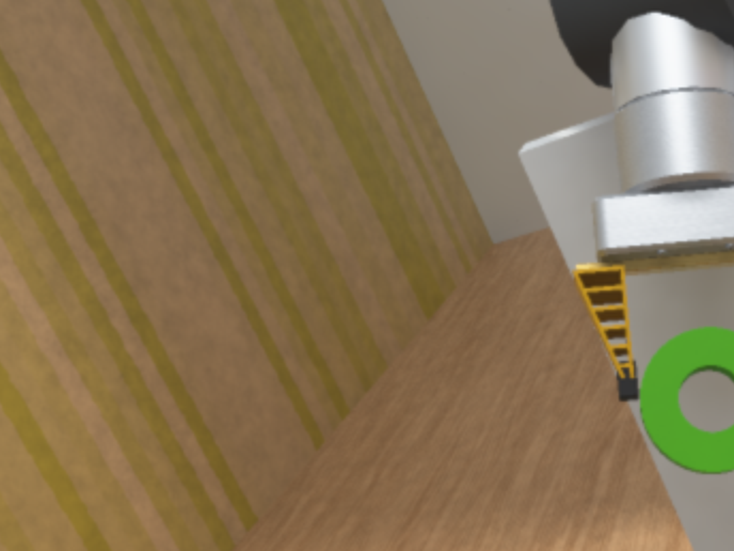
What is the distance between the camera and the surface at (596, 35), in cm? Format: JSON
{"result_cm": 61.8}

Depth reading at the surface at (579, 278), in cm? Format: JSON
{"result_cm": 58.6}

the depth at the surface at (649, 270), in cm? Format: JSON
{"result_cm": 59.4}

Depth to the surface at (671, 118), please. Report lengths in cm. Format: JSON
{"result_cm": 57.8}

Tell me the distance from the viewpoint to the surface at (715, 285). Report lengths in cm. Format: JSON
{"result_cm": 69.5}

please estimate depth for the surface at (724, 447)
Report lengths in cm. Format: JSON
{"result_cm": 56.2}

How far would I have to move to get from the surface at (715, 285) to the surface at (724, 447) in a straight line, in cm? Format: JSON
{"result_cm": 15.7}

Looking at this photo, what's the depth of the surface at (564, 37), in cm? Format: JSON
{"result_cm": 62.8}

